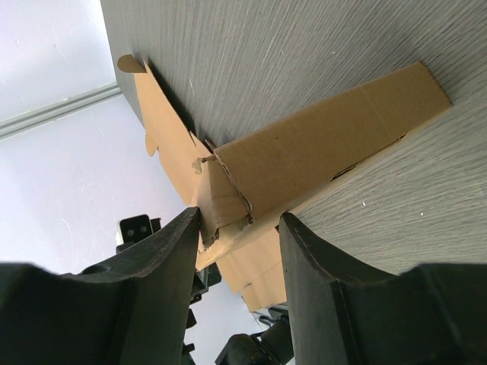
Figure out whether the box at (278,169) lies left or right of the hand. Answer in a sentence.

Relative to the gripper, the box at (278,169) is on the right.

